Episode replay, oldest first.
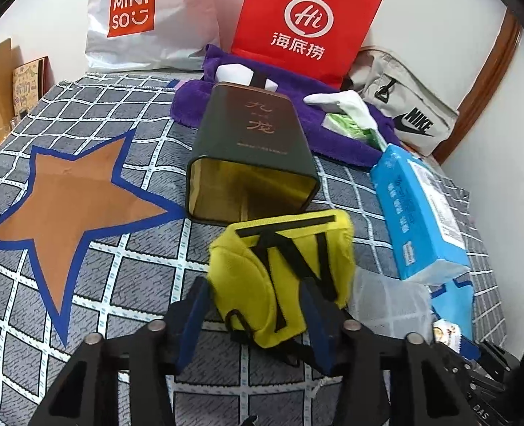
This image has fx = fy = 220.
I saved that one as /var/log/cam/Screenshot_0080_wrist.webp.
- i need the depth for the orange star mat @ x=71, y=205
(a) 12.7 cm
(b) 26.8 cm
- a
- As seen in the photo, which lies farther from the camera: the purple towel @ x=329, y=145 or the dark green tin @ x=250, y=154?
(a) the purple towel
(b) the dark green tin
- a
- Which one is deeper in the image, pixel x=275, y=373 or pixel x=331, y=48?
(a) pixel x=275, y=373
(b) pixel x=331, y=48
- b
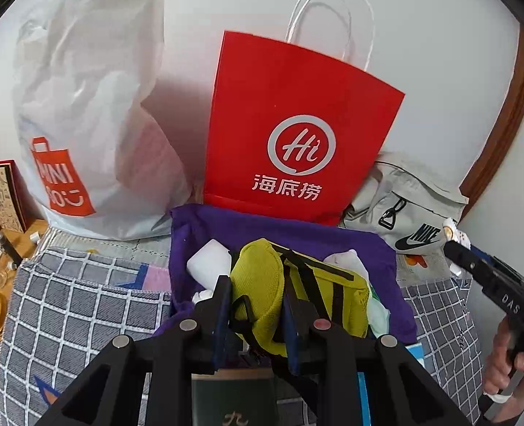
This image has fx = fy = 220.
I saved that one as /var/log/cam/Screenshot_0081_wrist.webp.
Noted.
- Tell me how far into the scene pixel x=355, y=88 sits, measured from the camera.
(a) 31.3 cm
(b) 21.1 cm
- b
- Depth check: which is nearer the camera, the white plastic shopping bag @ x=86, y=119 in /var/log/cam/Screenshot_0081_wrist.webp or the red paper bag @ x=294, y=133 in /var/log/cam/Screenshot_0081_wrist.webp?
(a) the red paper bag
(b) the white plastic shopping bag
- b
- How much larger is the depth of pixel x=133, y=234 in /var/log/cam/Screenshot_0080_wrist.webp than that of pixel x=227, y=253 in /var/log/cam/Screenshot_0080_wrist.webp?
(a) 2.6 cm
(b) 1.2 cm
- a
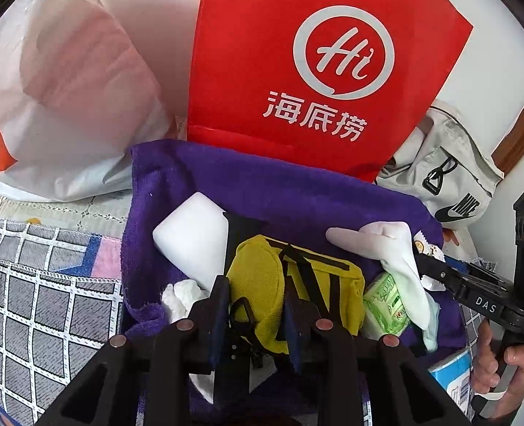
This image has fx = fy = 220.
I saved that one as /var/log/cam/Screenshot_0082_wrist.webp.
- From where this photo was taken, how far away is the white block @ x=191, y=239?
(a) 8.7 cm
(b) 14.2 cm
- b
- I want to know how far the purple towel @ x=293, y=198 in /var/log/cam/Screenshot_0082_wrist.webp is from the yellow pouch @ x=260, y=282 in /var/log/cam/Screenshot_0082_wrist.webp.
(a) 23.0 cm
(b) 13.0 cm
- b
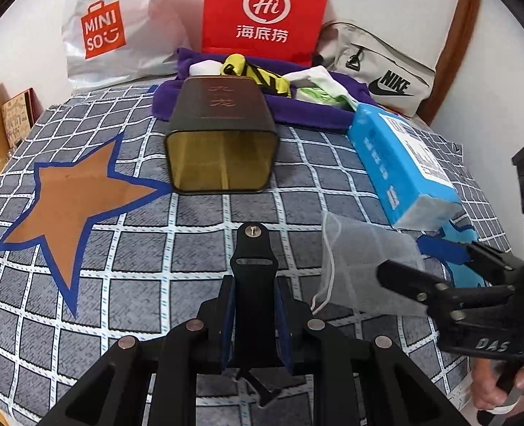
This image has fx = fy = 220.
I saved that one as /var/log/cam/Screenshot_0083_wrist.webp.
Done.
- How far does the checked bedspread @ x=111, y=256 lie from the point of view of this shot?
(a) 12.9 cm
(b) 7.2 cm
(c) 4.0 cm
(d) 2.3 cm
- a
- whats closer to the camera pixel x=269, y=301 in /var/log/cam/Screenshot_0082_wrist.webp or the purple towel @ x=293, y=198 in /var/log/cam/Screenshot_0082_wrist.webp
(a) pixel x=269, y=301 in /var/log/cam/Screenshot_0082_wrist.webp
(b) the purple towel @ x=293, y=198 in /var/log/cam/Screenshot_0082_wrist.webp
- a
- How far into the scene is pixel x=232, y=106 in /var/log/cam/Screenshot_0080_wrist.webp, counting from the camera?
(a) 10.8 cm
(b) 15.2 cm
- b
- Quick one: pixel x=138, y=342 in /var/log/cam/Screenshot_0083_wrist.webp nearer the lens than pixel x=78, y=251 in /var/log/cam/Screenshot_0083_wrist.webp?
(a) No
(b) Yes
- b
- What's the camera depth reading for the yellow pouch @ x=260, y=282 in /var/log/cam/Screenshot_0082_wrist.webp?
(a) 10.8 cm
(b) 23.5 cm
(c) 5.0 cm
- a
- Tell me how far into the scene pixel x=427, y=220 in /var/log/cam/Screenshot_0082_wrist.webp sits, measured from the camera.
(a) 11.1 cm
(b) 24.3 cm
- b
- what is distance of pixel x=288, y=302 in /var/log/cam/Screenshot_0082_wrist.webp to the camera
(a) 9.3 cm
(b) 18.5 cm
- a
